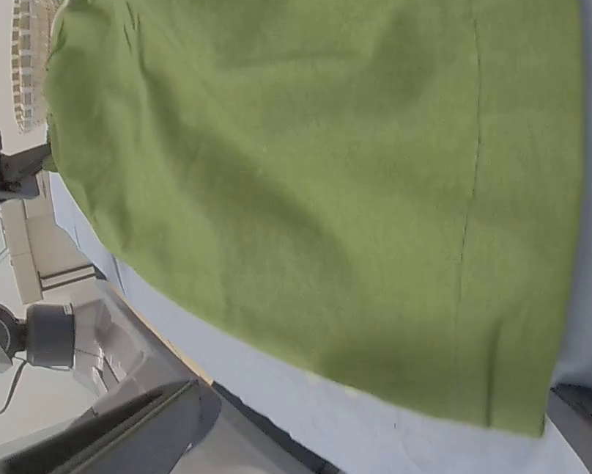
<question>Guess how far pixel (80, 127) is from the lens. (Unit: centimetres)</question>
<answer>26.5cm</answer>
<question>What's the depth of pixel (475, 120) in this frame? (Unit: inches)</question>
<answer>2.5in</answer>
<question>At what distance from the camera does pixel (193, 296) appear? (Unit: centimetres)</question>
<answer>16.1cm</answer>
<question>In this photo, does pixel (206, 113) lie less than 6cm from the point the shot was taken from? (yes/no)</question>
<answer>no</answer>
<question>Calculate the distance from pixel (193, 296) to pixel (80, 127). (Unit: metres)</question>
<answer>0.190m</answer>
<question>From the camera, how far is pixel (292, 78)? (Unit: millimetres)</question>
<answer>101mm</answer>
